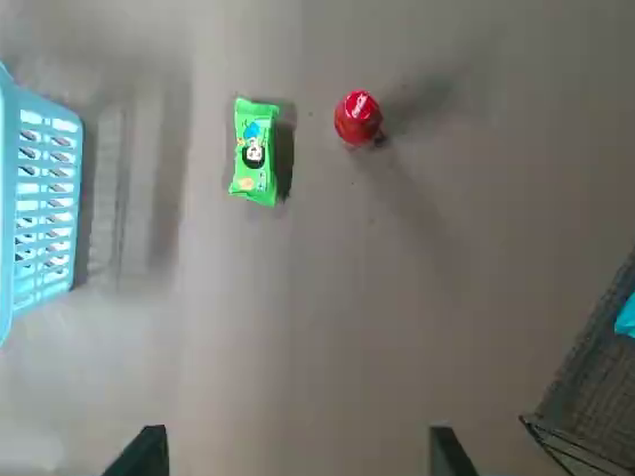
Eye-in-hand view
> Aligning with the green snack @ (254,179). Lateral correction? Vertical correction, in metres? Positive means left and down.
(0.083, -0.128)
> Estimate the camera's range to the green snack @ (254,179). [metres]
0.553
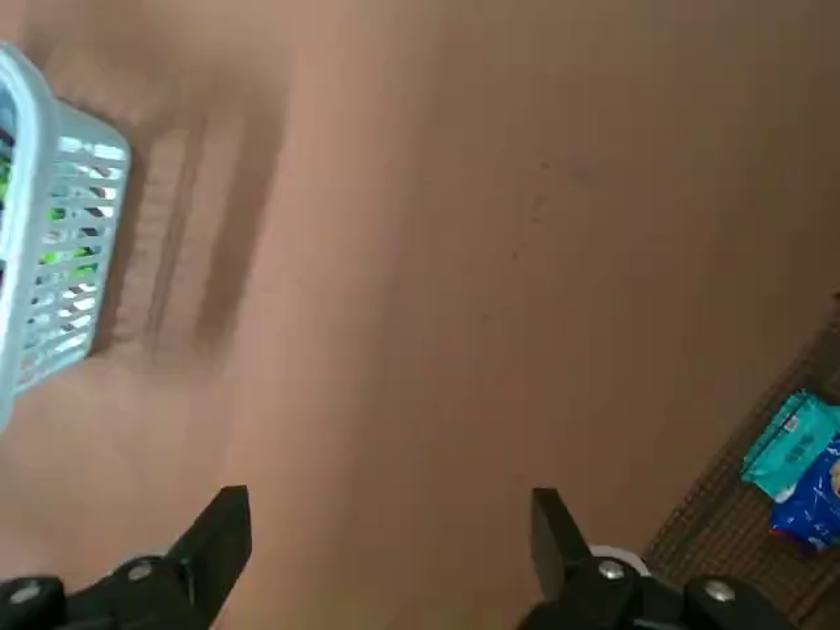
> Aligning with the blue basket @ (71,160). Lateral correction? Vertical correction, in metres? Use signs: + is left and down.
(0.271, -0.150)
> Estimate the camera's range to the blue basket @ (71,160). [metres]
0.401
